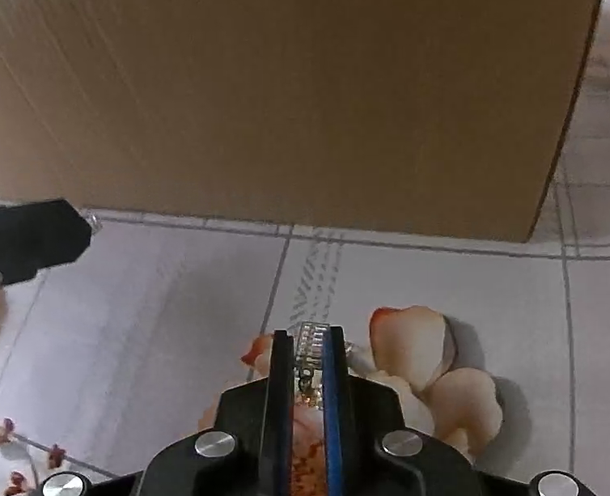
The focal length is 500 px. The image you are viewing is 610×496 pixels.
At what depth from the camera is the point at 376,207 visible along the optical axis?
0.542ft

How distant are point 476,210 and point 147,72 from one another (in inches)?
4.37

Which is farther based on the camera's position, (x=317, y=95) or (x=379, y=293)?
(x=379, y=293)

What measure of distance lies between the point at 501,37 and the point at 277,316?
110 millimetres

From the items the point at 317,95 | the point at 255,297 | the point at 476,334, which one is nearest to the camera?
the point at 317,95

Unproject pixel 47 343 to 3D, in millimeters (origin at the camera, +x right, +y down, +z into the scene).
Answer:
(-99, 38, 171)

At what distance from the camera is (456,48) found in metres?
0.11

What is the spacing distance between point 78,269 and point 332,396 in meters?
0.14

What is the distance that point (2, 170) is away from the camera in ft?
0.65

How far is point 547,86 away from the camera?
109 mm

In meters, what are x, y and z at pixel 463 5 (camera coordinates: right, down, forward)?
(0.035, -0.053, 0.096)

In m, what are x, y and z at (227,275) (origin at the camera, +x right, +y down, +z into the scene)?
(-0.028, 0.010, 0.177)

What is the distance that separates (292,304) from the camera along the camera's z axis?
0.547 feet

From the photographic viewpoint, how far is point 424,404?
139 mm

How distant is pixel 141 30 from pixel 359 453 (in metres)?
0.11

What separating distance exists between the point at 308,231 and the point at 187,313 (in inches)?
2.09

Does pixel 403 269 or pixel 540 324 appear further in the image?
pixel 403 269

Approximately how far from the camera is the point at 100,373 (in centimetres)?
16.1

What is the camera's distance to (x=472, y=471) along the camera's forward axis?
0.231 feet

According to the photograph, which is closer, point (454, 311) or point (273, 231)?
point (454, 311)

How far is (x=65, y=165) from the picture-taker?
0.599 ft

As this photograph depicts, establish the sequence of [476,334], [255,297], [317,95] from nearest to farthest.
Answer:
1. [317,95]
2. [476,334]
3. [255,297]

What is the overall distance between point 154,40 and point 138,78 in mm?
17
